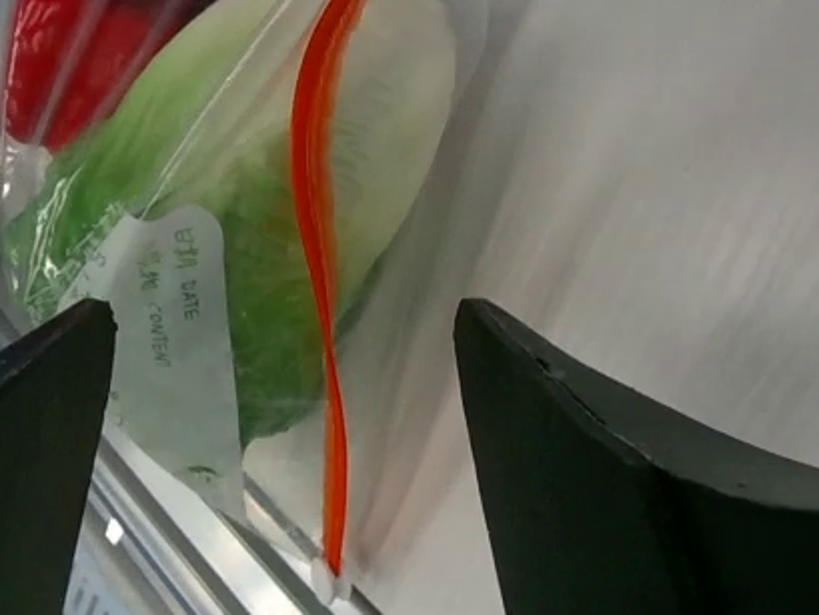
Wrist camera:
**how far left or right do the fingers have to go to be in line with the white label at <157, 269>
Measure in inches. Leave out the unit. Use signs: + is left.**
+1.4

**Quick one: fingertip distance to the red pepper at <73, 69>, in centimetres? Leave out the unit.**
15.4

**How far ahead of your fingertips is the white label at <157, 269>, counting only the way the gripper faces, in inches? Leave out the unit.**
1.7

